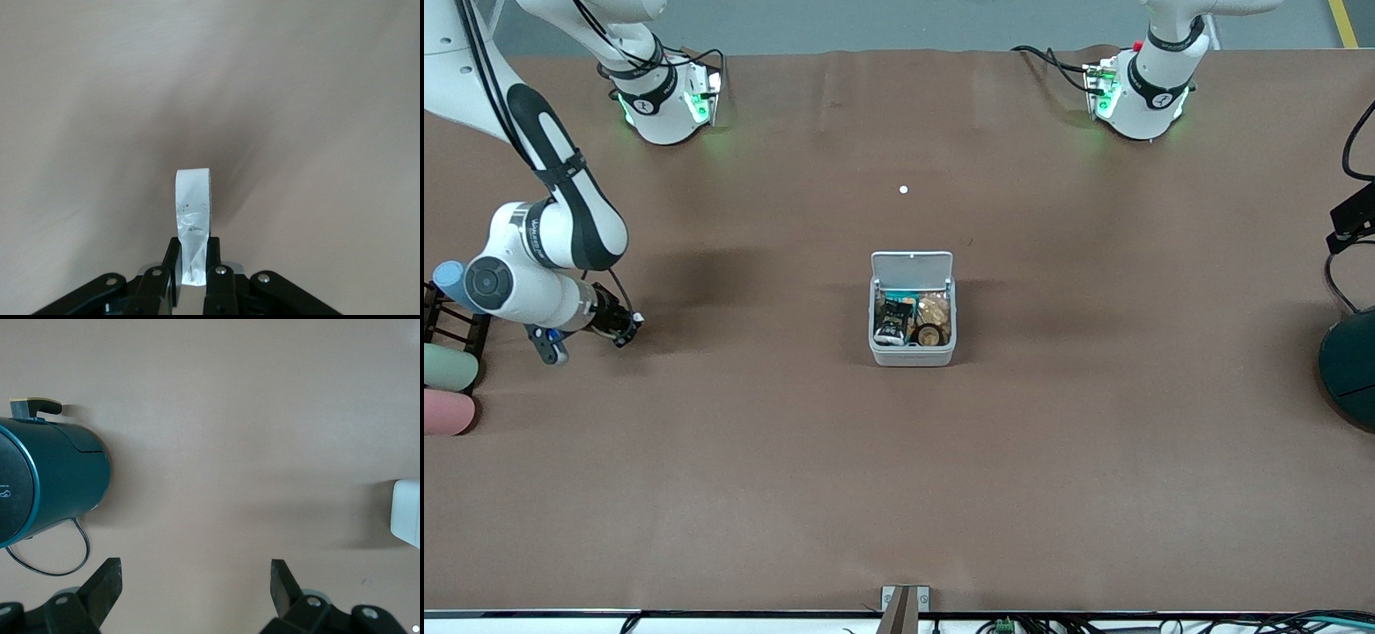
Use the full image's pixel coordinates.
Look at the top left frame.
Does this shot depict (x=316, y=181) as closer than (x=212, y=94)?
No

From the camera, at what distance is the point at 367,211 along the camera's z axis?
0.682 feet

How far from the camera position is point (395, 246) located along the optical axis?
0.222m

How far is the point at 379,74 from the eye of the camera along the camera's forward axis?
0.180m

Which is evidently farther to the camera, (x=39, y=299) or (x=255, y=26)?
(x=39, y=299)

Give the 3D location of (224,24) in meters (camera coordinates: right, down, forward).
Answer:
(0.008, -0.084, 0.157)

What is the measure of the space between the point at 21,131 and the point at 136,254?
0.372ft

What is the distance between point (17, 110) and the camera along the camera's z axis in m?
0.154

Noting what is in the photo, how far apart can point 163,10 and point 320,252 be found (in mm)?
215

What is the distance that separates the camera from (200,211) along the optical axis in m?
0.147

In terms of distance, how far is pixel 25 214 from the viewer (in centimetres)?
17.0

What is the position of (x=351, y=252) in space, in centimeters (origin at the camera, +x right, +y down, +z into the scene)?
(12.0, 8.1, 21.7)

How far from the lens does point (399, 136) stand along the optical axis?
0.195 meters

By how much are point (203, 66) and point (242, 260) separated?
5.89 inches

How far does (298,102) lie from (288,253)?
12.1 centimetres

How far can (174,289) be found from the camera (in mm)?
126

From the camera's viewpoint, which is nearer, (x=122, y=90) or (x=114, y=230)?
(x=122, y=90)
